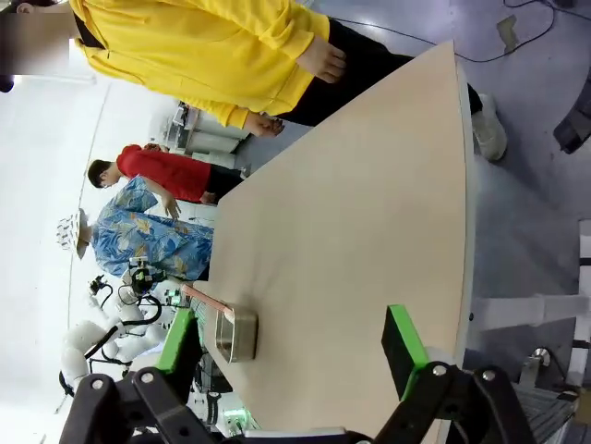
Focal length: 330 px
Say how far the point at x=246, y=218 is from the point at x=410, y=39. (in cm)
Roughly 147.7 cm in a straight line.
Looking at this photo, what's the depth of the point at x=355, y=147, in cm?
I'd estimate 45.8 cm.
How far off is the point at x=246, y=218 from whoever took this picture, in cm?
Looks like 91.6 cm.
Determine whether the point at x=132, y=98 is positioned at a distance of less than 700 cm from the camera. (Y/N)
Y
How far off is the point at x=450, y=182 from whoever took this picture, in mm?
I'd estimate 294 mm.
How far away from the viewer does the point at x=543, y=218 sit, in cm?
That's 87.2 cm.
